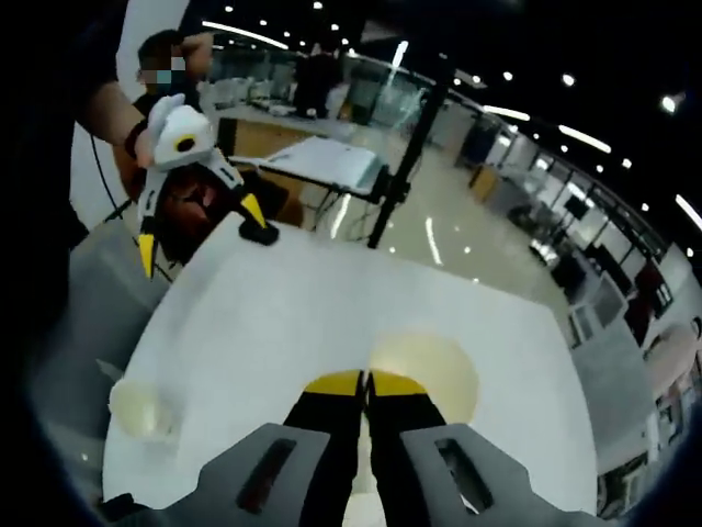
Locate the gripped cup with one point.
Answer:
(363, 509)

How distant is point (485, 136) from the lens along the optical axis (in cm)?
431.2

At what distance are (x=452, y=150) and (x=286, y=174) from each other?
5.85 metres

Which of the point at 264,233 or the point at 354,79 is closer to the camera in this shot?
the point at 264,233

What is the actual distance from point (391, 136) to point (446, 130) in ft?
4.87

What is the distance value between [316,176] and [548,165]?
5.34 m

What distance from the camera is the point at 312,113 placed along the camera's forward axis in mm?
1722

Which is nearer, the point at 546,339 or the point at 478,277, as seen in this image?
the point at 546,339

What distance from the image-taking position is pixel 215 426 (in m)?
0.21

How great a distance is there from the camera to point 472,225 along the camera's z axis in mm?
3353

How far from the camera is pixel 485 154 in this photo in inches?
176.50

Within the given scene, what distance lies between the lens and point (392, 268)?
1.875 ft

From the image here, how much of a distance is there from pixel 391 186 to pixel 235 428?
63.3cm

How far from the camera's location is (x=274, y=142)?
5.182 ft

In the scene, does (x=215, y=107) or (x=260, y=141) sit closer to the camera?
(x=260, y=141)

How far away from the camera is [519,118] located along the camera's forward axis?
11.703 feet

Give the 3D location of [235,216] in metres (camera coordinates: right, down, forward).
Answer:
(-0.321, -0.128, 0.518)

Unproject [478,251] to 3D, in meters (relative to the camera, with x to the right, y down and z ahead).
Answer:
(1.512, -0.200, 2.767)
